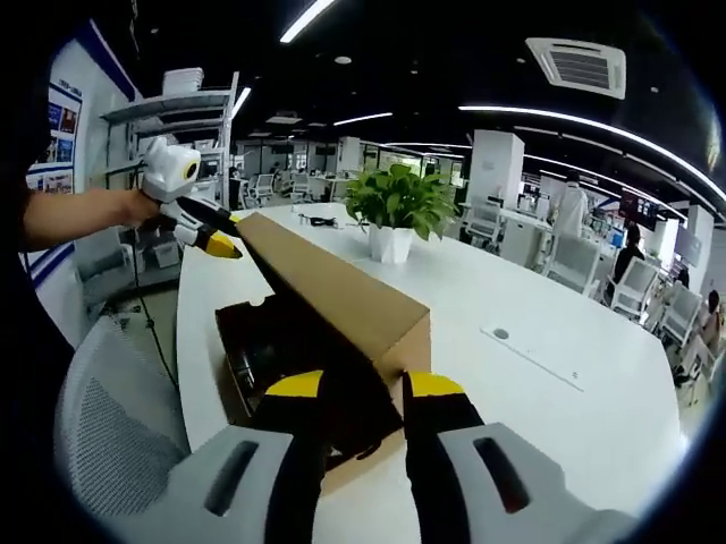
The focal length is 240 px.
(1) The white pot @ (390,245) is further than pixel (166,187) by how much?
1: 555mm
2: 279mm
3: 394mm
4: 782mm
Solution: 1
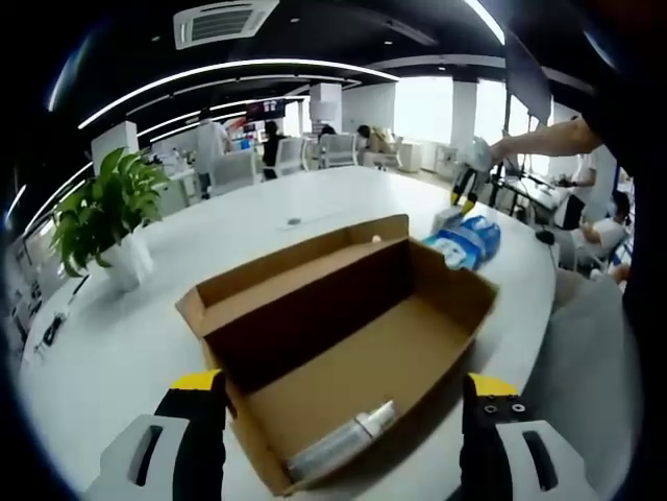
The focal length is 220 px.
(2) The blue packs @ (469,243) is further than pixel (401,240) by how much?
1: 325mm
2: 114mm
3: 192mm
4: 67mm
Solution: 2
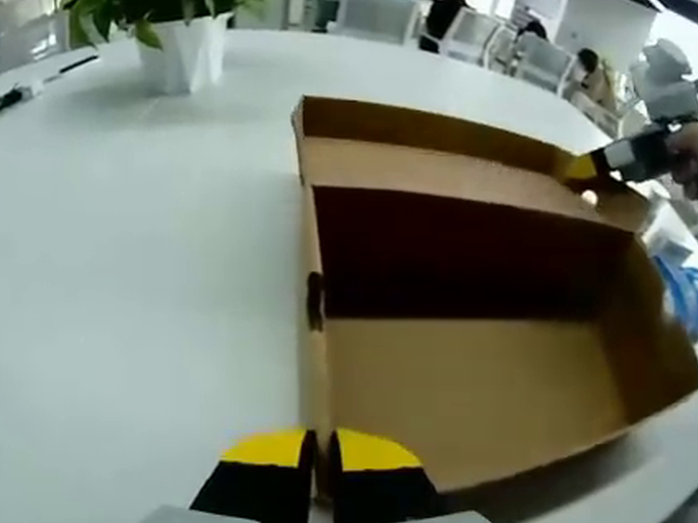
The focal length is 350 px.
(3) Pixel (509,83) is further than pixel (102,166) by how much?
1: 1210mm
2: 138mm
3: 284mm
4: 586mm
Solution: 4
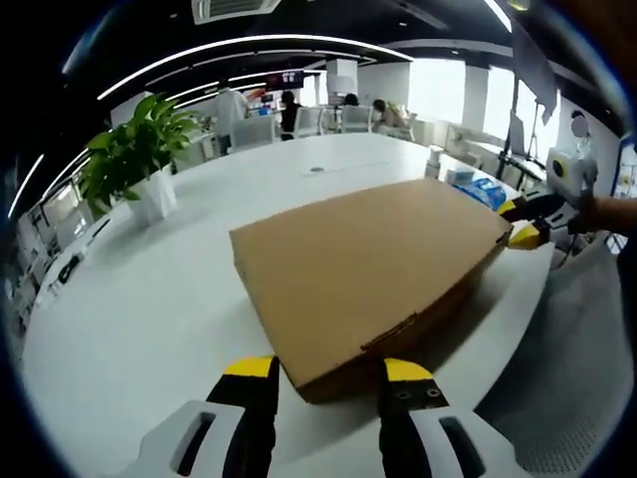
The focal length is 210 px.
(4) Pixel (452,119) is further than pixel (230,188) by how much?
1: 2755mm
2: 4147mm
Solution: 1
